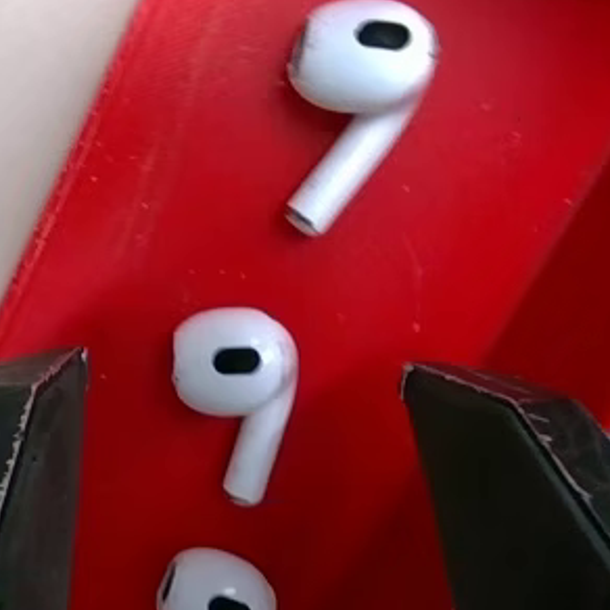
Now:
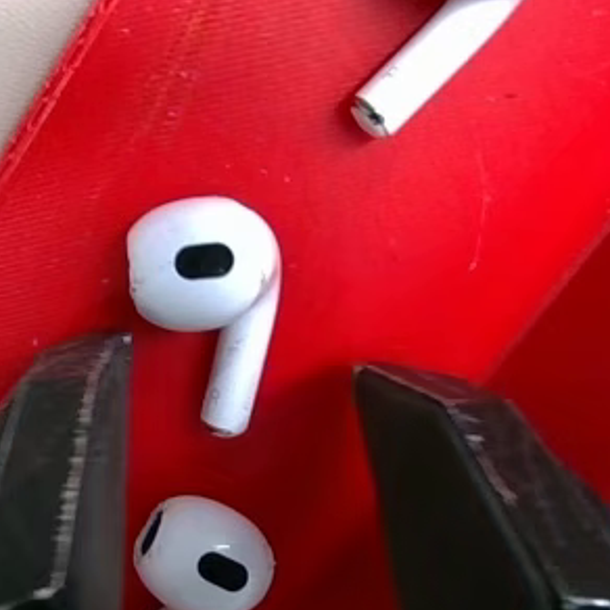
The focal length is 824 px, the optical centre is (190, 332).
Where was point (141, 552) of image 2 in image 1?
[161, 599]
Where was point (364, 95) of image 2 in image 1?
[293, 204]
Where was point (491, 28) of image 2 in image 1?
[388, 139]
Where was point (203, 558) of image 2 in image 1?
[213, 601]
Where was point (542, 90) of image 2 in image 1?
[449, 176]
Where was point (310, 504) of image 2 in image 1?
[304, 546]
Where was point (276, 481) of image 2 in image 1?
[272, 529]
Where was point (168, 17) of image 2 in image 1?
[126, 164]
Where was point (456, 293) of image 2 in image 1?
[404, 352]
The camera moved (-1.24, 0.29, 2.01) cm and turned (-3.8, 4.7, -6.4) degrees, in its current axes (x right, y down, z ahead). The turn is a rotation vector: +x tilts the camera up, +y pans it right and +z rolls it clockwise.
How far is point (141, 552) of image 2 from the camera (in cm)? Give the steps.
In image 1: (161, 599)
Lens distortion: small
Without the rotation = (161, 599) rotated by (3.8, -4.7, 6.4) degrees = (68, 533)
Shift in x = 68 - 141 = -73 px
Pixels from centre = 68 - 190 = -122 px
Depth = (focal length * move right - pixels from centre * move ahead) / shift = (824 * (-1.24) - (-122) * 2.01) / (-73) = (-1021.76 - (-245.22)) / (-73) = -776.54 / (-73) = 10.6 cm
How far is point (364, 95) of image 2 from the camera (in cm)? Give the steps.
In image 1: (293, 204)
Lens distortion: small
Without the rotation = (293, 204) rotated by (3.8, -4.7, 6.4) degrees = (243, 157)
Shift in x = 243 - 364 = -121 px
Pixels from centre = 243 - 190 = 53 px
Depth = (focal length * move right - pixels from centre * move ahead) / shift = (824 * (-1.24) - 53 * 2.01) / (-121) = (-1021.76 - 106.53) / (-121) = -1128.29 / (-121) = 9.3 cm
